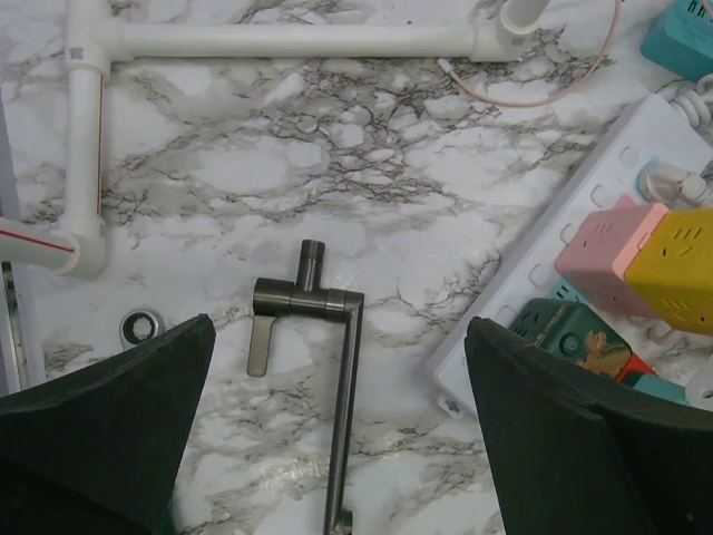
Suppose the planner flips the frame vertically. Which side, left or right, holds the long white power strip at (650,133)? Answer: right
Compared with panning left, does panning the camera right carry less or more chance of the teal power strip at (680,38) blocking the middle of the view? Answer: more
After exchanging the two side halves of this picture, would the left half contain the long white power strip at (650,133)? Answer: yes
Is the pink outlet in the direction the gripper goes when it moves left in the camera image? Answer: no
